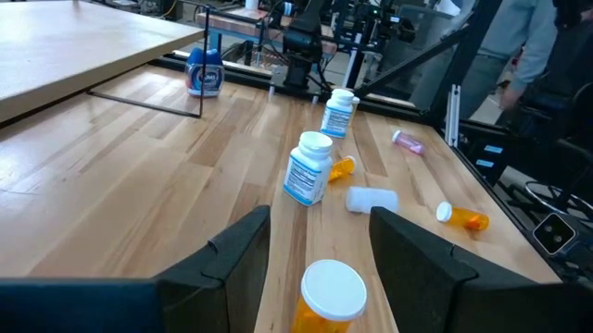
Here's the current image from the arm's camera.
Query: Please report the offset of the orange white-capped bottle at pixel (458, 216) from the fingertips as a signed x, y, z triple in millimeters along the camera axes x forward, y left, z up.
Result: (299, -209, -47)
